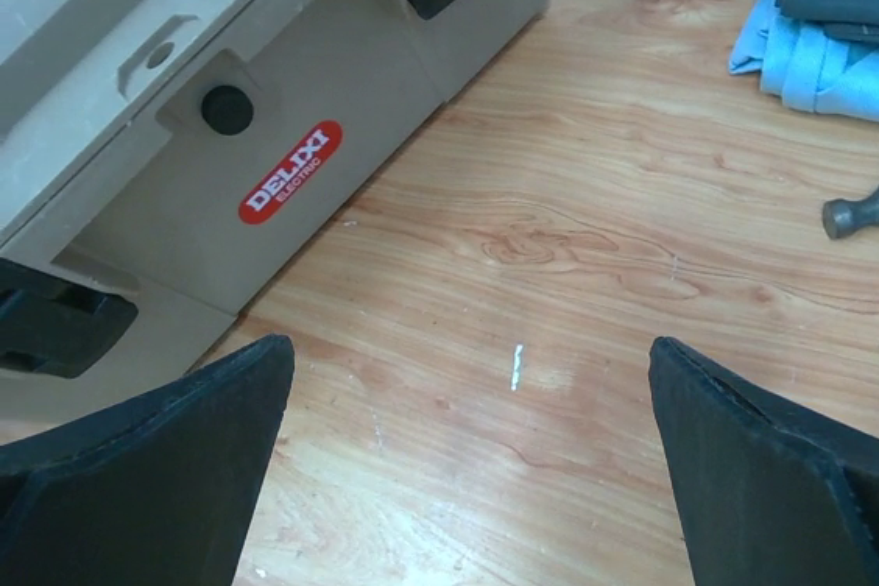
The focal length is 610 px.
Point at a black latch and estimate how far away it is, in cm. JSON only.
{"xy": [60, 324], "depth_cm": 27.5}
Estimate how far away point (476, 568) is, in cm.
30.9
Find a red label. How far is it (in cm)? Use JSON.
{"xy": [320, 144], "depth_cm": 35.5}
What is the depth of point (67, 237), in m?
0.255
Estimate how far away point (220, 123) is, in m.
0.293
